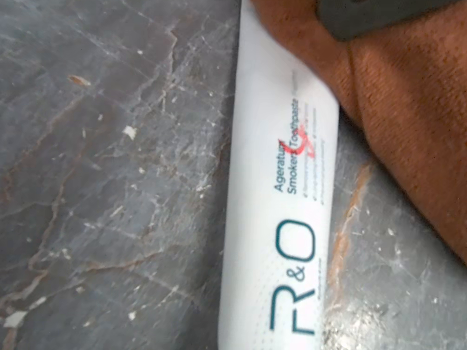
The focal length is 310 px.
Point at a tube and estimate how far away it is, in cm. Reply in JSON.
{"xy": [286, 105], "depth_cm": 10.9}
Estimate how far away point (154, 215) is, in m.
0.11
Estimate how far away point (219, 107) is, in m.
0.12
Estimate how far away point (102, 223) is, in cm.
10.3
